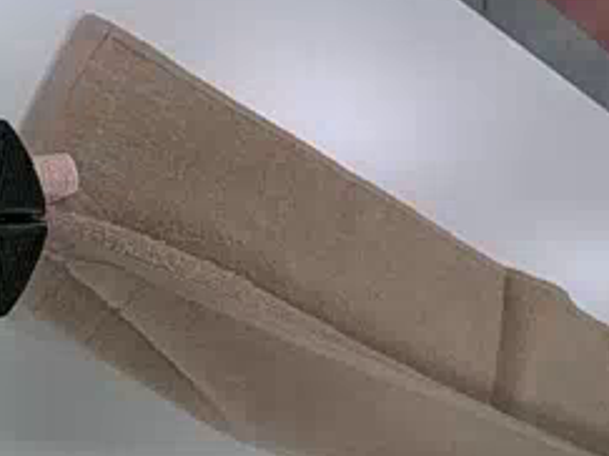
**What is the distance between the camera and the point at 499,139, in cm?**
The z-distance from the camera to the point at 499,139 is 56.4 cm.

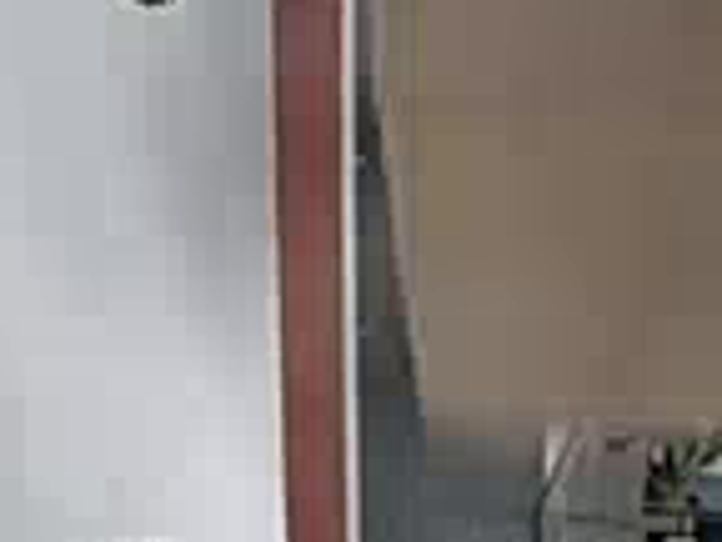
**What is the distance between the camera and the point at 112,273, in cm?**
The z-distance from the camera to the point at 112,273 is 46.3 cm.

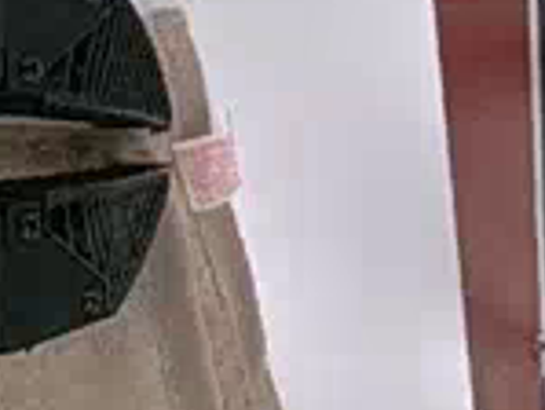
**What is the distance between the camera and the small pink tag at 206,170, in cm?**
The z-distance from the camera to the small pink tag at 206,170 is 27.6 cm.

